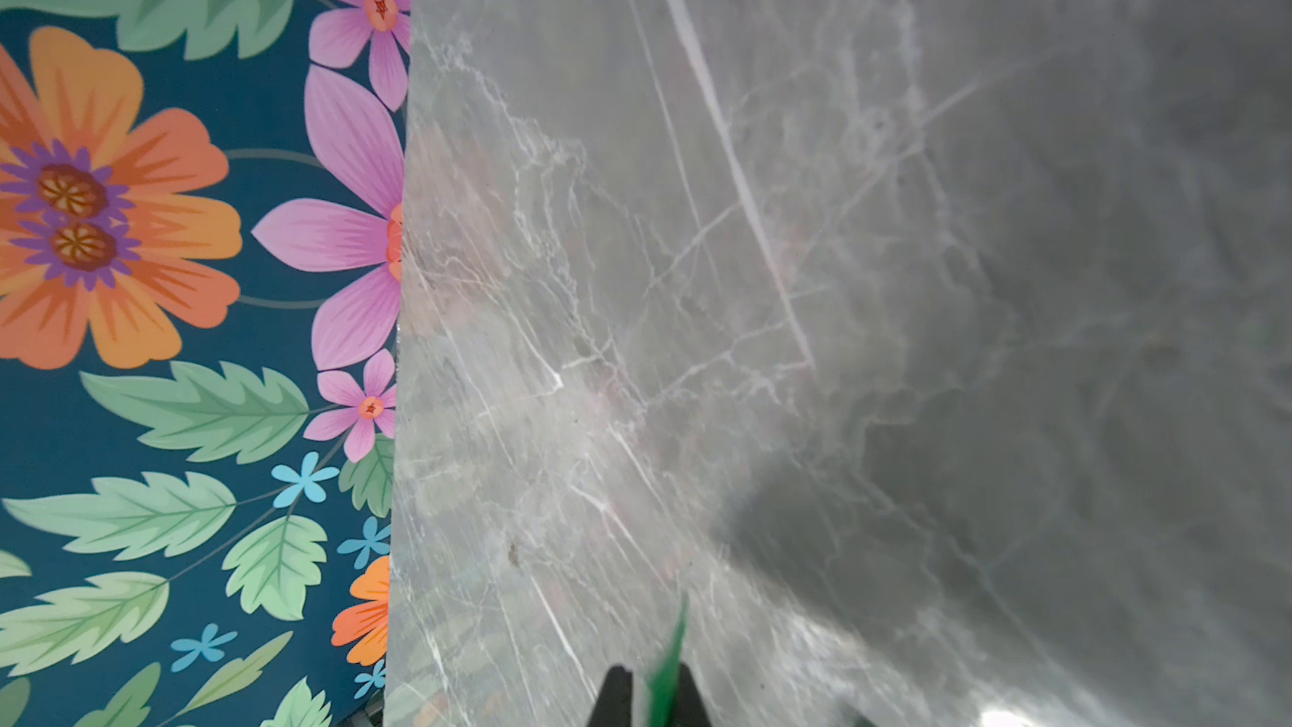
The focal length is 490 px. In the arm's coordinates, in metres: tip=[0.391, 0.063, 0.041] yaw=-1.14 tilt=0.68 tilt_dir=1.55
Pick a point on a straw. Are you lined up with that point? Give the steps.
Straw: pixel (675, 637)
Where the gripper would land, going straight down: (717, 623)
Offset right in the image ≈ -0.013 m
Offset up in the image ≈ -0.008 m
Image right, in the arm's axes = (cos(yaw), sin(yaw)) = (cos(-1.14), sin(-1.14)) = (0.418, -0.909)
Image up, in the arm's axes = (-sin(yaw), cos(yaw)) = (0.909, 0.418)
Move = offset right * image right + offset up * image up = -0.013 * (0.418, -0.909) + (-0.008) * (0.909, 0.418) = (-0.013, 0.008) m
New position = tip + move = (0.391, 0.063) + (-0.013, 0.008) = (0.378, 0.071) m
Distance to move = sqrt((-0.013)^2 + 0.008^2) = 0.015 m
Lined up (within 0.02 m)? 0.015 < 0.02, so yes
